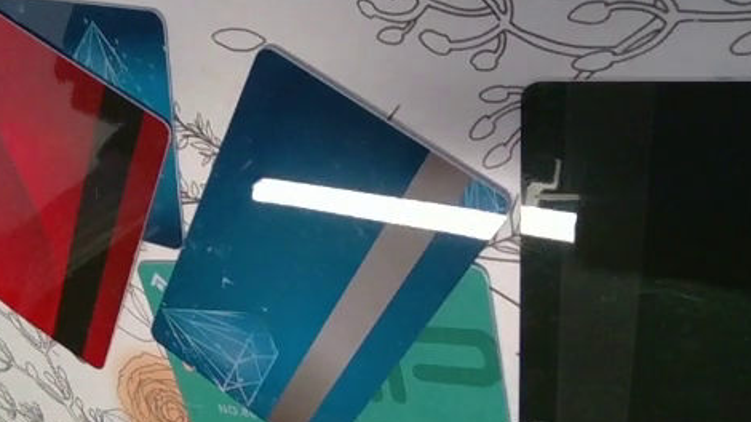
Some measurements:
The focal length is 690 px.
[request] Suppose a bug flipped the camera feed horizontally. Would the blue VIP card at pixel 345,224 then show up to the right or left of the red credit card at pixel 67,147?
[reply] Left
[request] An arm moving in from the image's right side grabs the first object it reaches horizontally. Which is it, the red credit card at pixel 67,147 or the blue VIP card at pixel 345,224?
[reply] The blue VIP card
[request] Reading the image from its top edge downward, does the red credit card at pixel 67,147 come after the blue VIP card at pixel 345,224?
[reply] No
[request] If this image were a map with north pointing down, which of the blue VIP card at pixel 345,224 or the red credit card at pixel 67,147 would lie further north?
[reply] The blue VIP card
